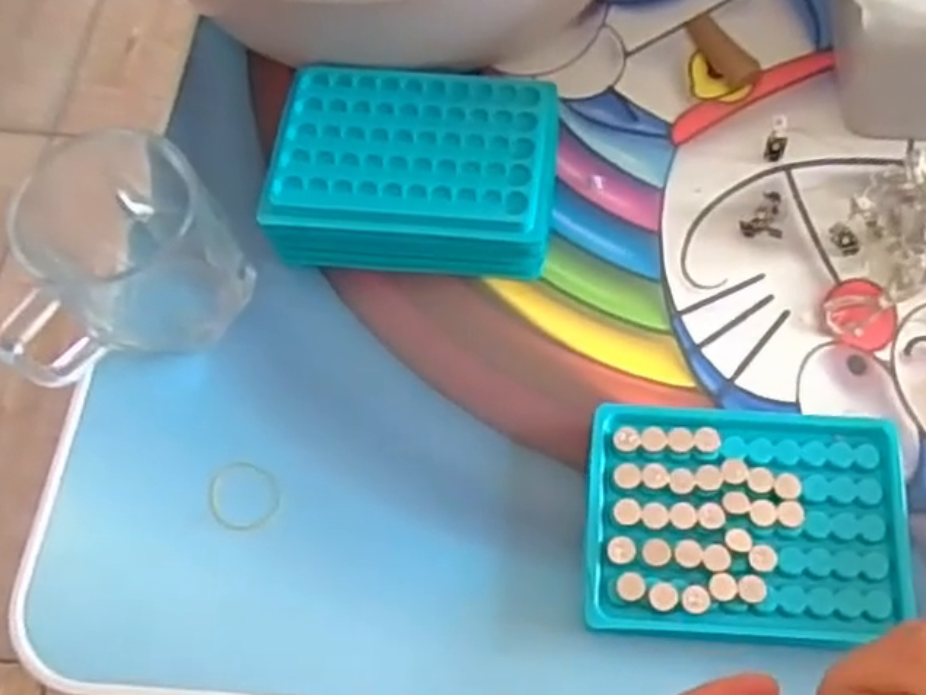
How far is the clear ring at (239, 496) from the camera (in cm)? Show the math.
Edge pixels: (206, 496), (281, 496)
Real size ≈ 3.3 cm
Size in pixels = 281 - 206 = 75 px
Focal length ≈ 940 px
Depth = focal length · real size / size in pixels = 940 · 3.3 / 75 = 41.4 cm
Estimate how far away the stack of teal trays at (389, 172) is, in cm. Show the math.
Edge pixels: (266, 172), (555, 172)
Real size ≈ 14.1 cm
Size in pixels = 555 - 266 = 289 px
Depth = focal length · real size / size in pixels = 940 · 14.1 / 289 = 45.9 cm
